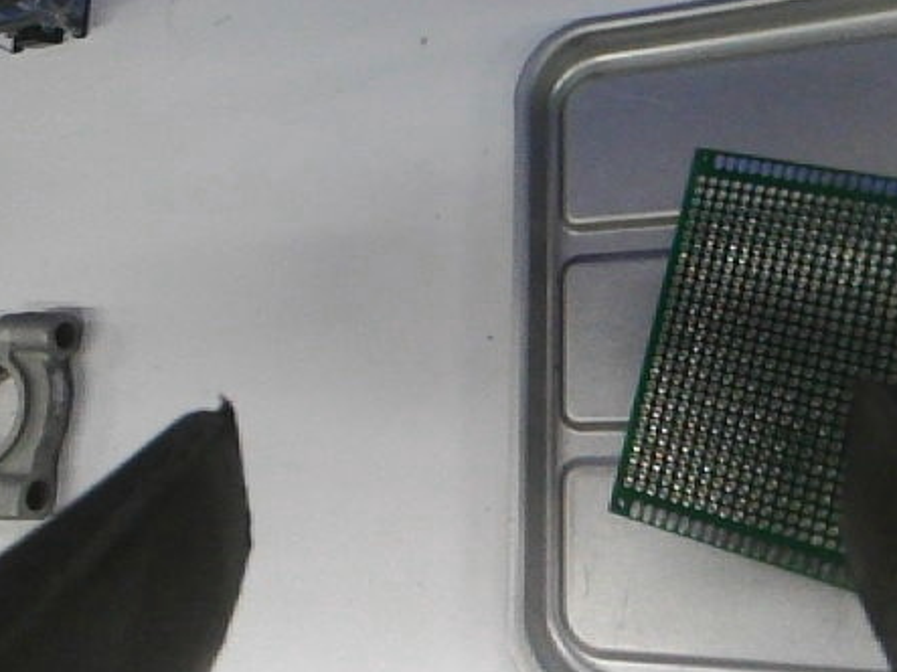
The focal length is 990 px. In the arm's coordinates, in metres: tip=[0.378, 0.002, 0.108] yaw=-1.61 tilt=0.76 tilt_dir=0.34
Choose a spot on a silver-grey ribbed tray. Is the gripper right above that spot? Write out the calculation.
Silver-grey ribbed tray: at (551, 142)
Going straight down, the gripper lands at: (708, 500)
Offset right in the picture ≈ -0.029 m
Offset up in the picture ≈ 0.082 m
Picture right, in the arm's axes = (cos(yaw), sin(yaw)) = (cos(-1.61), sin(-1.61)) = (-0.039, -0.999)
Picture up, in the arm's axes = (-sin(yaw), cos(yaw)) = (0.999, -0.039)
Move = offset right × picture right + offset up × picture up = -0.029 × (-0.039, -0.999) + 0.082 × (0.999, -0.039) = (0.083, 0.026) m
Target = tip + move = (0.378, 0.002) + (0.083, 0.026) = (0.461, 0.028) m
Distance to move = √(0.083² + 0.026²) = 0.087 m
Lined up (within 0.02 m)? 0.087 ≥ 0.02, so no
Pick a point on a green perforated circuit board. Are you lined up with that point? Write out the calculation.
Green perforated circuit board: at (804, 363)
Going straight down, the gripper lands at: (708, 500)
Offset right in the picture ≈ 0.022 m
Offset up in the picture ≈ 0.026 m
Picture right, in the arm's axes = (cos(yaw), sin(yaw)) = (cos(-1.61), sin(-1.61)) = (-0.039, -0.999)
Picture up, in the arm's axes = (-sin(yaw), cos(yaw)) = (0.999, -0.039)
Move = offset right × picture right + offset up × picture up = 0.022 × (-0.039, -0.999) + 0.026 × (0.999, -0.039) = (0.025, -0.023) m
Target = tip + move = (0.378, 0.002) + (0.025, -0.023) = (0.403, -0.021) m
Distance to move = √(0.025² + (-0.023)²) = 0.034 m
Lined up (within 0.02 m)? 0.034 ≥ 0.02, so no
